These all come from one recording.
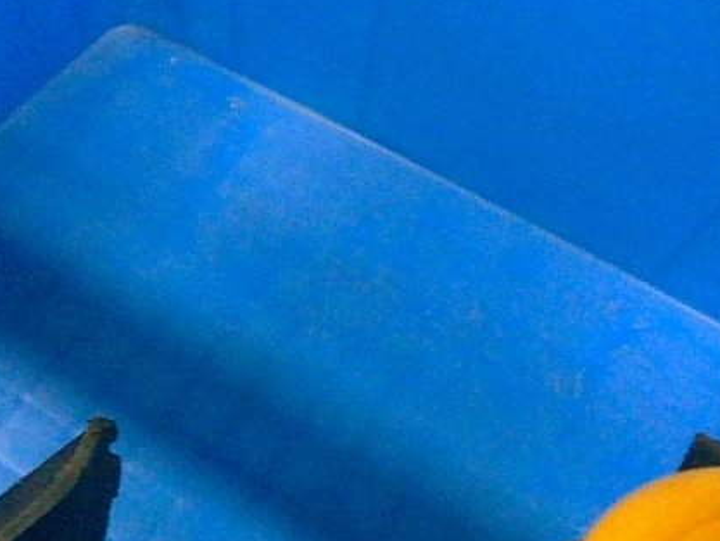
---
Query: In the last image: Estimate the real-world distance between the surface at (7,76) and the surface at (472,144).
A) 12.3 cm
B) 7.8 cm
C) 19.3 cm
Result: C)
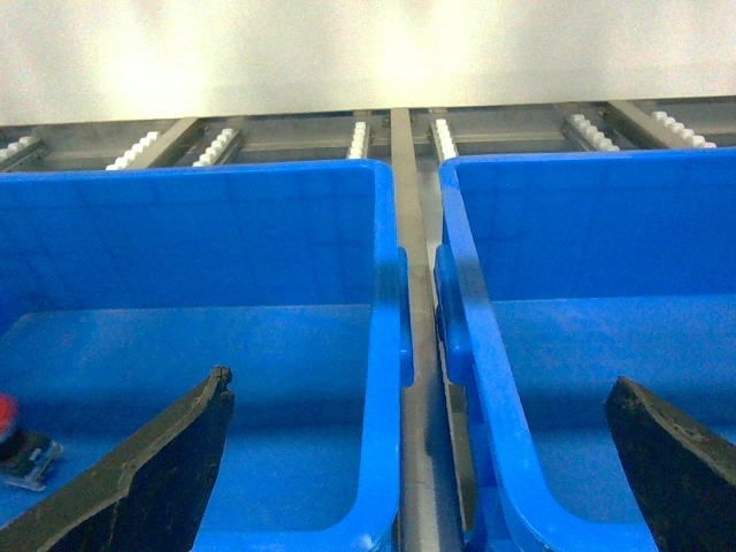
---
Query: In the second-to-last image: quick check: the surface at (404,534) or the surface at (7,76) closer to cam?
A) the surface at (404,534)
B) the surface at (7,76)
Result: A)
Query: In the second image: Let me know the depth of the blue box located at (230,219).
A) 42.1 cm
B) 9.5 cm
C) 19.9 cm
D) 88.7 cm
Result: A)
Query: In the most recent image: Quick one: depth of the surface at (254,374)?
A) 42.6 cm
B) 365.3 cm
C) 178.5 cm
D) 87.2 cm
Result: A)
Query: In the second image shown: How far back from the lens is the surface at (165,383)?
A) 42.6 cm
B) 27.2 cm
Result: A)
